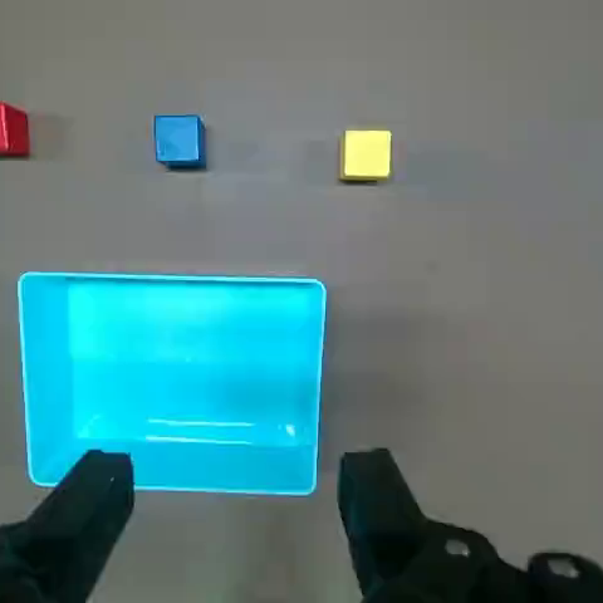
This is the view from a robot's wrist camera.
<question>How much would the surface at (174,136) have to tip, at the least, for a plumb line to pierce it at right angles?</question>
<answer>2°.</answer>
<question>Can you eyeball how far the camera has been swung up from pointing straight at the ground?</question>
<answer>9°.</answer>
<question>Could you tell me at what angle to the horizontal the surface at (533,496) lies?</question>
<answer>0°.</answer>
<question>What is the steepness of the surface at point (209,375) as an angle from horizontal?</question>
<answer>0°.</answer>
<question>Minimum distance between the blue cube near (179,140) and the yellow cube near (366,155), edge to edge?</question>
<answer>15.1 cm.</answer>
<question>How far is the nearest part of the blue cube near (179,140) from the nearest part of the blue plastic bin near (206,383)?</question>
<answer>12.6 cm.</answer>
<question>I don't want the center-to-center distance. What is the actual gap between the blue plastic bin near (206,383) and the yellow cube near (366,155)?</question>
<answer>12.0 cm.</answer>
